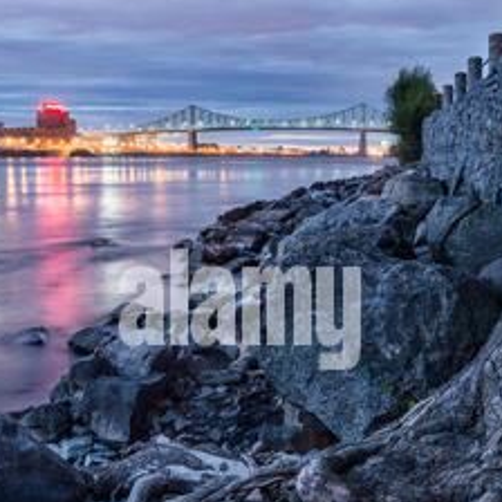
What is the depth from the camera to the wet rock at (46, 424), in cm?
572.7
